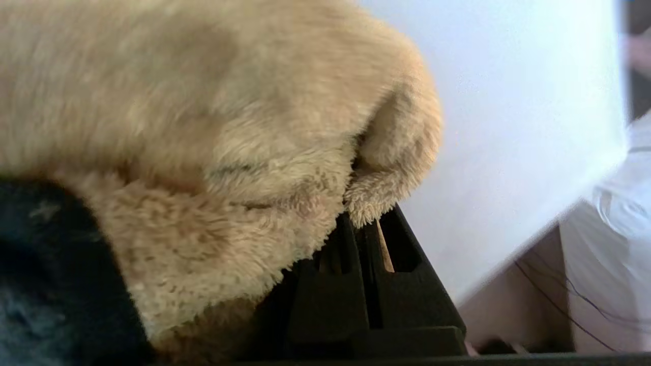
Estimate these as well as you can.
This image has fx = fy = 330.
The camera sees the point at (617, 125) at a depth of 15.9 cm.
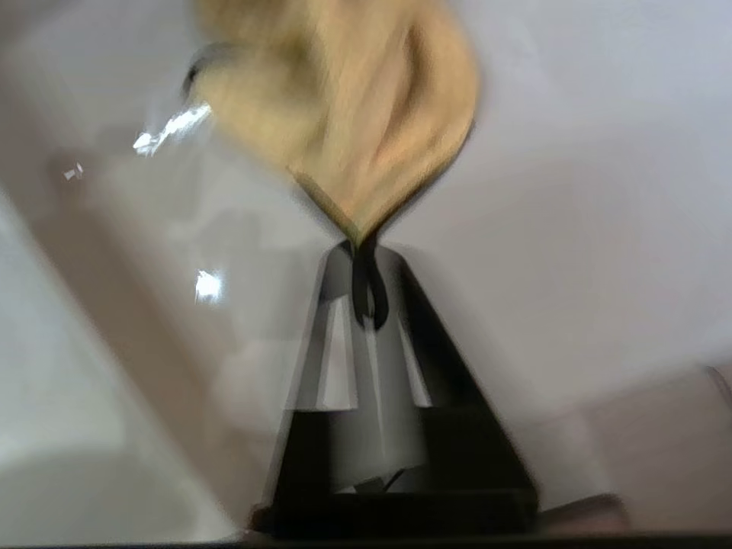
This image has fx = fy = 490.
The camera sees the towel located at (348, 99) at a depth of 19.8 cm.
